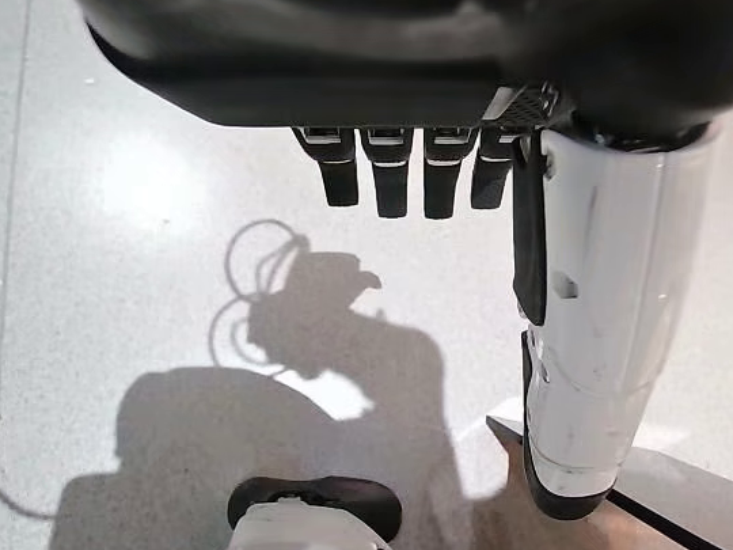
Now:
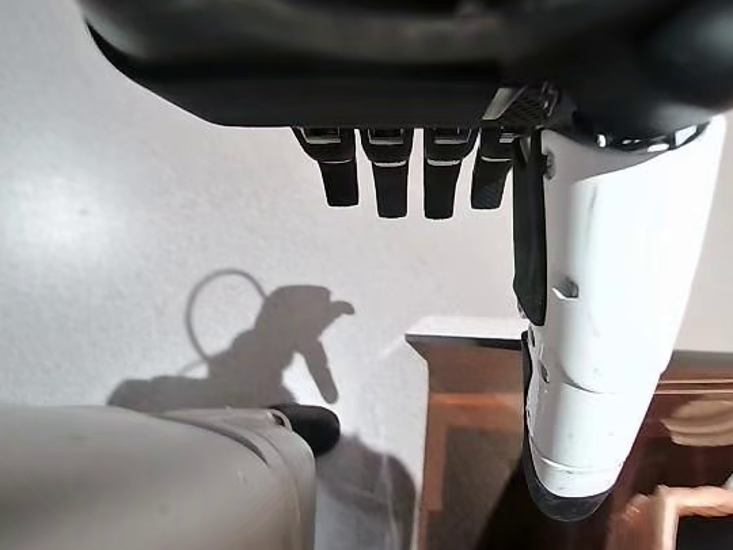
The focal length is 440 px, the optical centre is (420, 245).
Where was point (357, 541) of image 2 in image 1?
out of view
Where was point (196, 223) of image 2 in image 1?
[266, 254]
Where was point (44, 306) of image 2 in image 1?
[96, 327]
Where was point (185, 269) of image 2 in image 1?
[247, 306]
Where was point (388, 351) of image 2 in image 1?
[455, 435]
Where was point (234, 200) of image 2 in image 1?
[310, 233]
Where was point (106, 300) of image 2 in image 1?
[160, 330]
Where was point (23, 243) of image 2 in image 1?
[88, 255]
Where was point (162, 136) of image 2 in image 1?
[246, 154]
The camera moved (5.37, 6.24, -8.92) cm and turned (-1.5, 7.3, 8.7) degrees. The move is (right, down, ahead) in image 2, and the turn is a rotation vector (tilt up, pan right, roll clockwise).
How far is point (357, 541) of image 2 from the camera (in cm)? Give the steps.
Same point in image 1: out of view, so can't triangulate
Depth by eye ≈ 56.4 cm
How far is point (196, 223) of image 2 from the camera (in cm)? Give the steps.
Same point in image 1: (266, 254)
Lens distortion: small
Corrected for the turn = (266, 254) rotated by (1.5, -7.3, -8.7) degrees = (203, 272)
Shift in y = 272 - 223 = 49 px
Pixels from centre = 272 - 245 = 27 px
Depth = (focal length * move down - pixels from centre * move ahead) / shift = (440 * 6.24 - 27 * (-8.92)) / 49 = (2745.6 - (-240.84)) / 49 = 2986.44 / 49 = 60.9 cm
